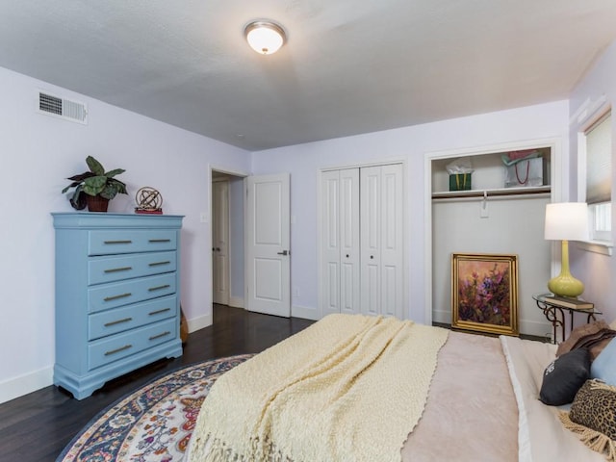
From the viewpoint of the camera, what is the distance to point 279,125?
358 cm

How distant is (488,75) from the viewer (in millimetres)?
2453

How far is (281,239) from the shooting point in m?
4.48

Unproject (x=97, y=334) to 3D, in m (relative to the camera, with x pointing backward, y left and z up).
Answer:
(-2.41, 1.63, -0.80)

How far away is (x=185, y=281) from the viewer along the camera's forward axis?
3729mm

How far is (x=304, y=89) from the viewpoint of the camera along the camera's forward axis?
8.74ft

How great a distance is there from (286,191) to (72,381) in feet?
10.1

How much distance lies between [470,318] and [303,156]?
9.71 ft

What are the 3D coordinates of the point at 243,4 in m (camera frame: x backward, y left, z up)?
(-1.65, 0.34, 1.21)

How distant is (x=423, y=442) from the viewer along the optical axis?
39.2 inches

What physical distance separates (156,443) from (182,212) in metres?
2.48

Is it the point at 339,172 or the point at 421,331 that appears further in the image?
the point at 339,172

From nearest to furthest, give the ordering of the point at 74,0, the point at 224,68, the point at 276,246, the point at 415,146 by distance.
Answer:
1. the point at 74,0
2. the point at 224,68
3. the point at 415,146
4. the point at 276,246

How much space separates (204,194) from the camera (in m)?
3.97

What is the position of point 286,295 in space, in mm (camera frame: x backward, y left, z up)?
(-4438, 309, -914)

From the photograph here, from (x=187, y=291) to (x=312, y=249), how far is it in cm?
169

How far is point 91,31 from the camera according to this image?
1864 mm

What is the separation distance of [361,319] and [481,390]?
957mm

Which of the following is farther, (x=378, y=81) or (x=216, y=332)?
(x=216, y=332)

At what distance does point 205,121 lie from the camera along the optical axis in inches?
136

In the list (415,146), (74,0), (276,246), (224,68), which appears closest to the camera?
(74,0)

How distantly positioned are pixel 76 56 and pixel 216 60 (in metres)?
0.95

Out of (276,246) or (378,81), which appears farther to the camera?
(276,246)
